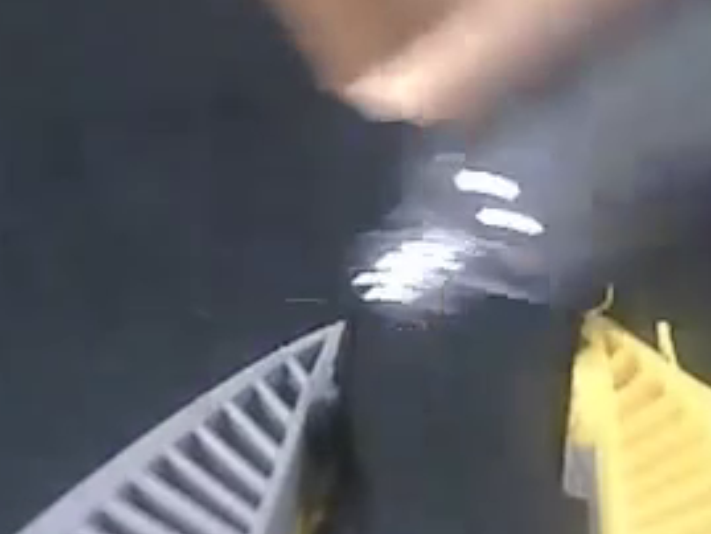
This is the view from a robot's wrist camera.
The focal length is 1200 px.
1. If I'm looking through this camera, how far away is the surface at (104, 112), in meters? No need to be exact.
0.27 m.
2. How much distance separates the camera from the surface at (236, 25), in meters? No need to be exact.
0.26 m.
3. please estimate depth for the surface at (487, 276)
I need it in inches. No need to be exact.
10 in.
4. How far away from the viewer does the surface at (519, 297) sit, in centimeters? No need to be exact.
25 cm.
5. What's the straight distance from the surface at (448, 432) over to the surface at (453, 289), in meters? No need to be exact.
0.03 m.
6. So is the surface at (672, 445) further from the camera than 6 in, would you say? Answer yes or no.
No.
